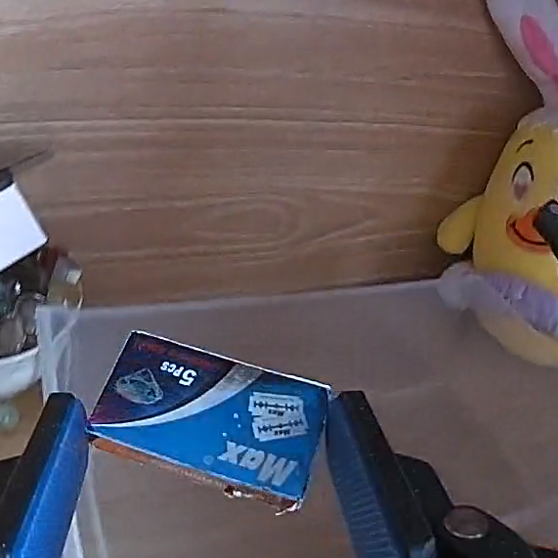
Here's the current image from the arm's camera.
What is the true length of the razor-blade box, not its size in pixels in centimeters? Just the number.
4.5
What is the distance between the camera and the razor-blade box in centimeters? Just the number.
11.4
